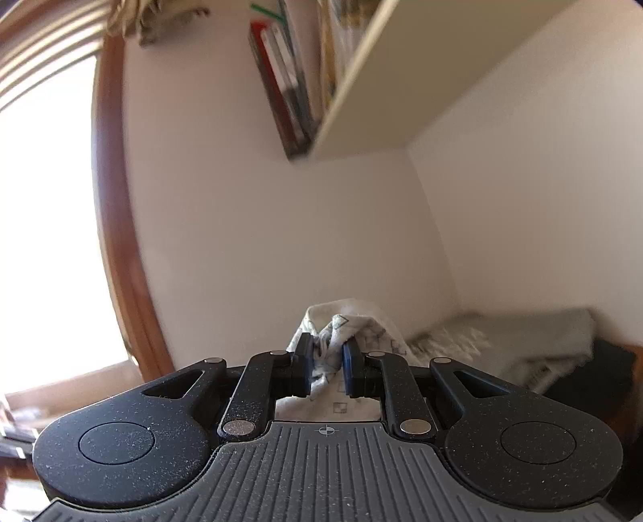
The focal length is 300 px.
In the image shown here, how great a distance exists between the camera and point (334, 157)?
1.888 feet

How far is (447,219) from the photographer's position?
0.568 meters

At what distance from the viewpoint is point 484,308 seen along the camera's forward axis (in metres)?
0.524

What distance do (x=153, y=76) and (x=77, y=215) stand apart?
0.378 m

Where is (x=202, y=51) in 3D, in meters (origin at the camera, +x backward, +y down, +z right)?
(-0.531, -0.509, -0.292)

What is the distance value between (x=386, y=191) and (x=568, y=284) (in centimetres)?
39.5

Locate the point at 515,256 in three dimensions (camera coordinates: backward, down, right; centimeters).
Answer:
(-42.2, -1.6, 31.0)

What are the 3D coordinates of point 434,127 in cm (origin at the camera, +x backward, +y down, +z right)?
(-51.0, -26.9, 21.0)

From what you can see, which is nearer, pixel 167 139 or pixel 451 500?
pixel 451 500

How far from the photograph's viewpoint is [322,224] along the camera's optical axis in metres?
0.561

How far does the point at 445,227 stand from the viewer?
0.581 m

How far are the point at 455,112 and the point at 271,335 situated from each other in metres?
0.518

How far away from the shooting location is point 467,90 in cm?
39.7

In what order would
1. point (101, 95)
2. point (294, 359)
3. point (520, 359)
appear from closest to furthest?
1. point (294, 359)
2. point (520, 359)
3. point (101, 95)

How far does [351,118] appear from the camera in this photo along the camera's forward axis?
443 mm

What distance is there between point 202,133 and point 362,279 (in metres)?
0.432

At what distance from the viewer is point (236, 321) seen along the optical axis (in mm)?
510

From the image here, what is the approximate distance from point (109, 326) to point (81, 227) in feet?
0.826

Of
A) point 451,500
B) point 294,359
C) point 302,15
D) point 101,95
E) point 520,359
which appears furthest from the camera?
point 101,95

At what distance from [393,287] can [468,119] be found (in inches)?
13.76

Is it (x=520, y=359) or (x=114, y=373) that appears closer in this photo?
(x=520, y=359)

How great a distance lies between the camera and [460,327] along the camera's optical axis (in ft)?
1.594

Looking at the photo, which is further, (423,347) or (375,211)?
(375,211)
